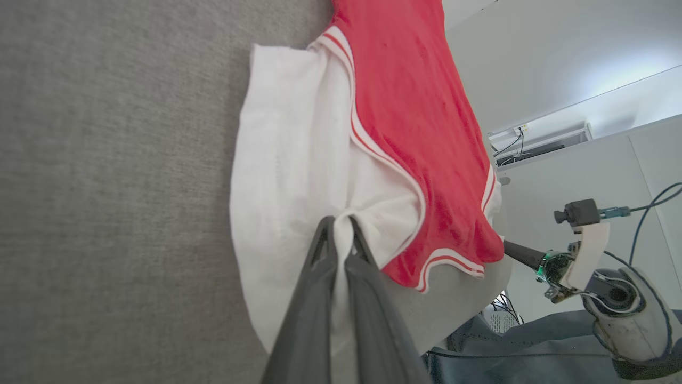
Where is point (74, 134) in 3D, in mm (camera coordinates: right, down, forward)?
(-82, -16, 77)

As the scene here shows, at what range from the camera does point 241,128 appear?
0.111m

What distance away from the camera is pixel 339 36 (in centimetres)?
14.3

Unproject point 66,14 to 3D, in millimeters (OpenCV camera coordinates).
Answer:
(-88, -55, 78)

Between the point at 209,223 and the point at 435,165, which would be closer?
the point at 209,223

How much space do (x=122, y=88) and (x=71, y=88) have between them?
0.014 m

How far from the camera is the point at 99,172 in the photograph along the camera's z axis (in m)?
0.081

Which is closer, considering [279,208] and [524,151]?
[279,208]

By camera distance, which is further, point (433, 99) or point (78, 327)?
point (433, 99)

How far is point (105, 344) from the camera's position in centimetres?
7.9

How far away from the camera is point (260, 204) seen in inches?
4.22

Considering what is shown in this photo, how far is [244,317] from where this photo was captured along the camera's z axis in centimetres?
11.0

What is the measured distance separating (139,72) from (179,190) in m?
0.044

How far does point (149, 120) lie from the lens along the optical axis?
91mm

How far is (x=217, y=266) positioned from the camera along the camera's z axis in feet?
0.341

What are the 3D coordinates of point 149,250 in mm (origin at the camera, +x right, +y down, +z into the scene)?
(-65, 23, 89)

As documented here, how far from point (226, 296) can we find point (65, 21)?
11.0 centimetres

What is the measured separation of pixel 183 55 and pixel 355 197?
98 millimetres

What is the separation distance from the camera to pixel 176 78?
0.325 ft

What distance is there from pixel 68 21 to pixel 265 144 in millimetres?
74

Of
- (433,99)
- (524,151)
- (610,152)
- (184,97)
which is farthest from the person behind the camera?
(524,151)

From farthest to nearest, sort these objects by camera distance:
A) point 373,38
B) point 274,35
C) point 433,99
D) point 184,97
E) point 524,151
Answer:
point 524,151
point 433,99
point 373,38
point 274,35
point 184,97

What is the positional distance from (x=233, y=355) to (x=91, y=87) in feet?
0.365
